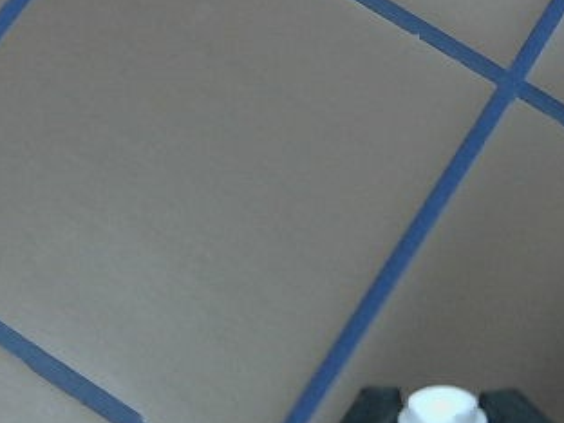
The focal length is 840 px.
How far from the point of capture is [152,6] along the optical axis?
44.2 cm

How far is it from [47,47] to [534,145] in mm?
255

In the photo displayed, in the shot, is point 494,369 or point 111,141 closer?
point 494,369

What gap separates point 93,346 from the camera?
41.7cm

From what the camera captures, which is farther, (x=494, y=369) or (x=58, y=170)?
(x=58, y=170)

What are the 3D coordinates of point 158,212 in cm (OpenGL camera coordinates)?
(-6.1, 0.0, -42.5)

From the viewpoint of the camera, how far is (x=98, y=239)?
16.73 inches

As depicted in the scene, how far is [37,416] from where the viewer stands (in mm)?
414

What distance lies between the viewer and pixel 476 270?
411 mm

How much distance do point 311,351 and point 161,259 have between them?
86mm

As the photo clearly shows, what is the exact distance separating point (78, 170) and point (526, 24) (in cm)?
24.3

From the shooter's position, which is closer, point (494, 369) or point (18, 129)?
point (494, 369)

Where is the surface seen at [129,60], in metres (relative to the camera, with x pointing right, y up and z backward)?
(-0.078, 0.078, -0.438)

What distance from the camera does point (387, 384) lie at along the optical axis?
0.406m

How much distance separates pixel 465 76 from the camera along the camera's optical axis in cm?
42.6

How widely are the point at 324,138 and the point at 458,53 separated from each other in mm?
84

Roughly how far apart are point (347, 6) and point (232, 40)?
64 millimetres

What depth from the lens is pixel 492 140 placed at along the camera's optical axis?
421mm

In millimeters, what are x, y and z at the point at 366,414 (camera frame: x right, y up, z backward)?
(14, -34, -145)

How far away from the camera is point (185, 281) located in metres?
0.419

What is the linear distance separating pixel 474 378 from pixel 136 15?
9.90 inches
